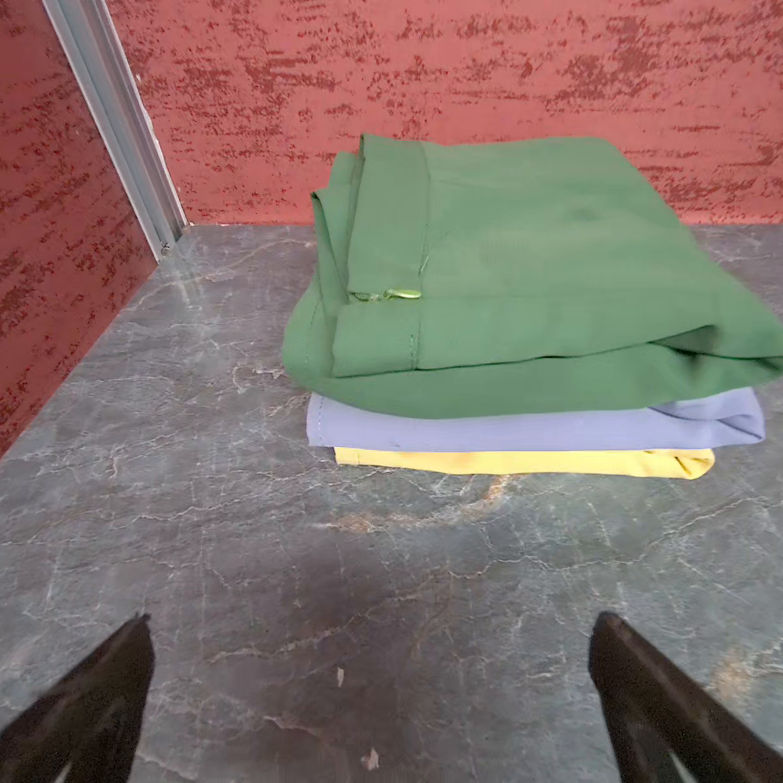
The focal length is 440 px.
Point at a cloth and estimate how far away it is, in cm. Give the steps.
Position in the image: (517, 286)
Edges: (314, 275), (737, 281)
Apparent size = √((737 - 314)² + (281 - 275)²) = 423 px
Actual size ≈ 18.8 cm
Depth = focal length × actual size / apparent size = 440 × 18.8 / 423 = 19.6 cm
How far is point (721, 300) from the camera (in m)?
0.168
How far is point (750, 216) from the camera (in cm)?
40.9
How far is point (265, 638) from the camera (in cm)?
19.7
